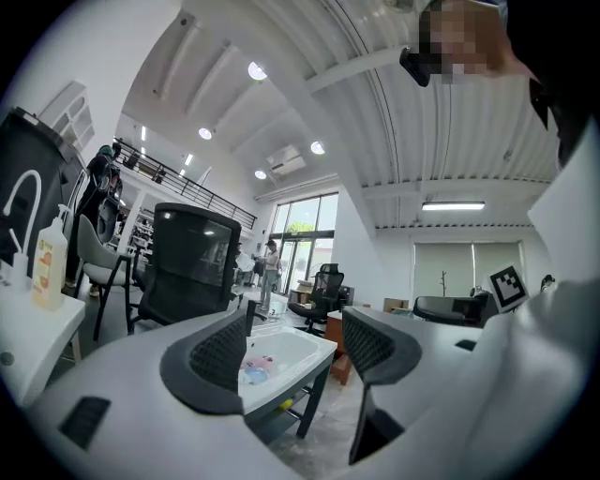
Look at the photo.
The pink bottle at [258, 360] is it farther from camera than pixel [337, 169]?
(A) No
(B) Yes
A
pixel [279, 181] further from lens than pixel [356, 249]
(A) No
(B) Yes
B
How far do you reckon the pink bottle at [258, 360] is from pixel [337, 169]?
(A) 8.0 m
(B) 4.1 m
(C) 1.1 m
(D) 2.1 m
D
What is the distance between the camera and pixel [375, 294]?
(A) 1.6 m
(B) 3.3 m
B
